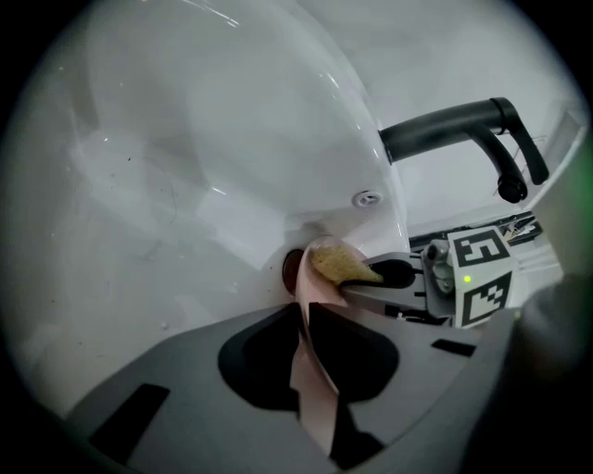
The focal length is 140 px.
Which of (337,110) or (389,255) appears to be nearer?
(337,110)

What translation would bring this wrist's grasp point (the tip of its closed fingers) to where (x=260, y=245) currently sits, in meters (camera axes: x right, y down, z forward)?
(-0.043, -0.045, 0.022)

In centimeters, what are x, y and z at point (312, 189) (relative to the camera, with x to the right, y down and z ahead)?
(1.3, -4.3, 12.0)

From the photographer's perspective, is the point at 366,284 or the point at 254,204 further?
the point at 366,284

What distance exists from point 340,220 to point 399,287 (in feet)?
0.358

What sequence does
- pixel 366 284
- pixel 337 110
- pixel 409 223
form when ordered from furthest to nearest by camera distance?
pixel 409 223, pixel 366 284, pixel 337 110

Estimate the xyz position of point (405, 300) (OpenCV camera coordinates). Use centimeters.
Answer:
(11.6, 6.8, 12.1)

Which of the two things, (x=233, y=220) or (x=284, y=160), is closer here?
(x=284, y=160)

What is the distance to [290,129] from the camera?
0.229ft

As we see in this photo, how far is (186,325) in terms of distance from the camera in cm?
7.0

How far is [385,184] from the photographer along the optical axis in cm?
12.1

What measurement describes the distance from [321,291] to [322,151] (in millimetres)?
131

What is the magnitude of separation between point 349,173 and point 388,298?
0.137 metres

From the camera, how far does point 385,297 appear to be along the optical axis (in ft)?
0.440

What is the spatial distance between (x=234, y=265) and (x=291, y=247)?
0.072 m

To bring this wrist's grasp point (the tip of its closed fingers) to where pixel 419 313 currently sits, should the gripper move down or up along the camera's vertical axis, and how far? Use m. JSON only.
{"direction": "down", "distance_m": 0.027}

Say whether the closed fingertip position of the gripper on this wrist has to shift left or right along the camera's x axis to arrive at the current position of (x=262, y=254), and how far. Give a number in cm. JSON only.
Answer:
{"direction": "left", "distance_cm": 4.2}

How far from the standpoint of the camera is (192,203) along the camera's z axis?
0.277 feet

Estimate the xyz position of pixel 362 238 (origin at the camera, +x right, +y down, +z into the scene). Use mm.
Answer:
(112, 2, 228)

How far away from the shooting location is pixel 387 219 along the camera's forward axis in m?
0.181

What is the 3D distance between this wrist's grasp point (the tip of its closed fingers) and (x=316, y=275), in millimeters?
46

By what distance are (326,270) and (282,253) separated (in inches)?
2.19

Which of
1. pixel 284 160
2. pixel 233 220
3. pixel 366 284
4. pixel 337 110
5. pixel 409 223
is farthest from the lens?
pixel 409 223

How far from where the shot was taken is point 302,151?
8.5cm

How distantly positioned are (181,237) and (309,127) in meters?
0.108

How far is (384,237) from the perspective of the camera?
9.24 inches

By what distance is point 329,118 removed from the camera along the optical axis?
0.066m
